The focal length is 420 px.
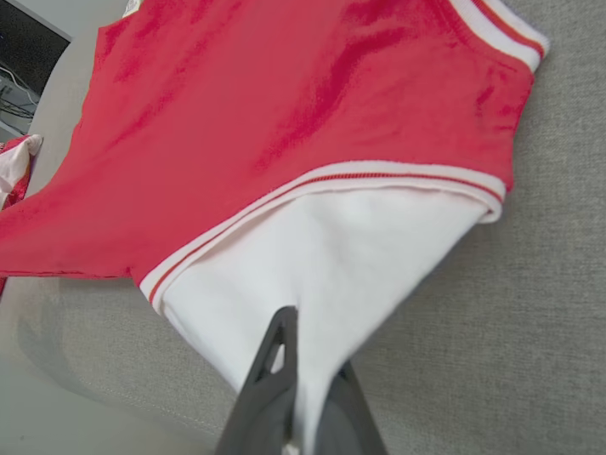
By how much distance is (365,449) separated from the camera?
6.0 cm

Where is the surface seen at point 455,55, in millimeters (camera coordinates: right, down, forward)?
(63, -70, 182)

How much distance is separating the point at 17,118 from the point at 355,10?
1793 millimetres

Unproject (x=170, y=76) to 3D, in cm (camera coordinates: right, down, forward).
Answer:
(-9.8, -11.0, 32.0)

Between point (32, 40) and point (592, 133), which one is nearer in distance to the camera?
point (592, 133)

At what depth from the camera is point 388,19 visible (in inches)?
7.94

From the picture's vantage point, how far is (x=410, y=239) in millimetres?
137

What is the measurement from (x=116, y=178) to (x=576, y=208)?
0.28 meters

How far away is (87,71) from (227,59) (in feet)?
1.04

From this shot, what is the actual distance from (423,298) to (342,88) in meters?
0.10

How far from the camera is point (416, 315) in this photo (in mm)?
168

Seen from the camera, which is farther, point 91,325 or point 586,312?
point 91,325

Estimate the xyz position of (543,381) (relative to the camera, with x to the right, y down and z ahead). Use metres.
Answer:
(0.081, 0.052, 0.136)

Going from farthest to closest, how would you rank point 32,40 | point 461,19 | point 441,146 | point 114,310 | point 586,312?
point 32,40, point 114,310, point 461,19, point 441,146, point 586,312

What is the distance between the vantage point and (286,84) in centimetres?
22.5

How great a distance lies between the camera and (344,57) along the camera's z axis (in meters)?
0.20

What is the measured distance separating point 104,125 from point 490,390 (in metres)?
0.35

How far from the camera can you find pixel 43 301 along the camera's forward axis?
396 millimetres

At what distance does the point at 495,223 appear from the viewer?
16.1cm

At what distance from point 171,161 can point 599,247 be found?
233 mm

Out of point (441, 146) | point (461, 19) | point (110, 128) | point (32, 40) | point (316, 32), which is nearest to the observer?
point (441, 146)

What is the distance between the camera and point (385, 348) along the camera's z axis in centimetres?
17.1
